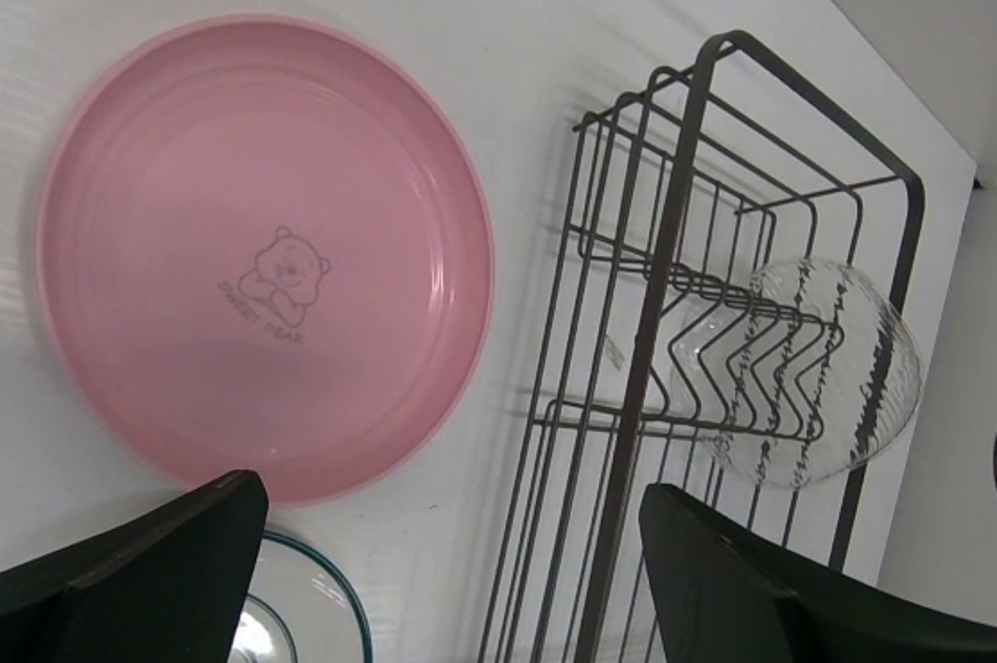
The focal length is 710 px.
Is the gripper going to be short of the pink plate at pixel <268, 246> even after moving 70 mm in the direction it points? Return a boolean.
true
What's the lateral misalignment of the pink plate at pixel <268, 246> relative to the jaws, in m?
0.085 to the left
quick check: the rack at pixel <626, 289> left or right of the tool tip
right
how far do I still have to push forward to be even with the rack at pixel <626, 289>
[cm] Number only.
27.2
